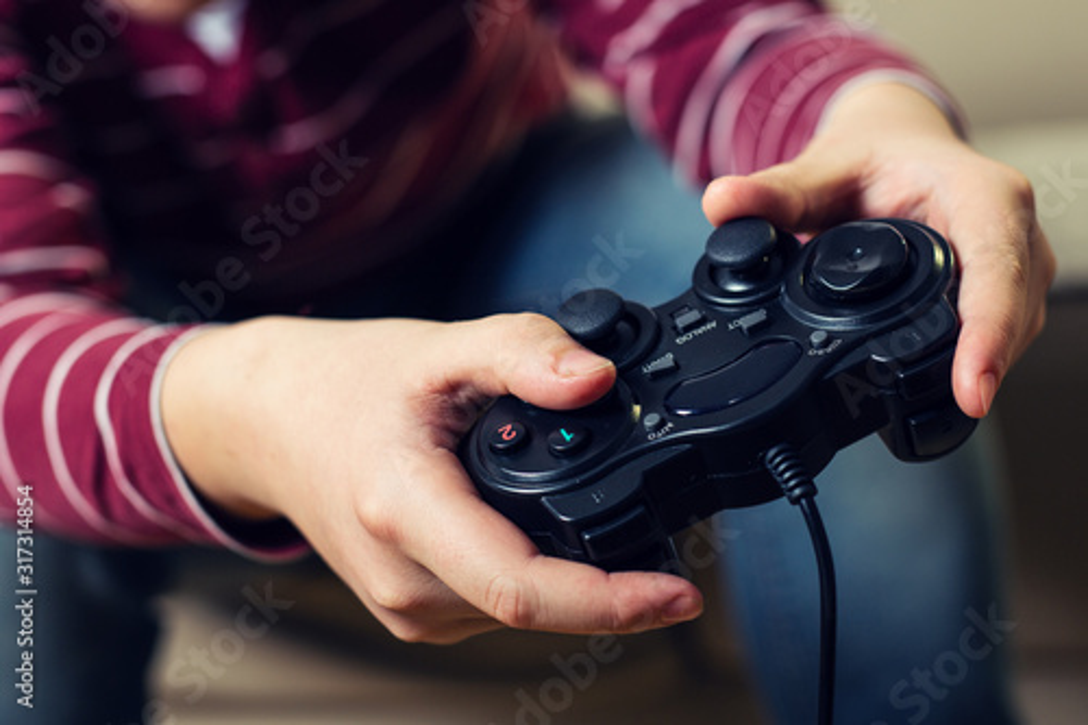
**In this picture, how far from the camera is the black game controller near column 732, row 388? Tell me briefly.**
Approximately 46.9 cm.

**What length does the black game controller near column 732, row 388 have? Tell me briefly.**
That's around 14.0 cm.

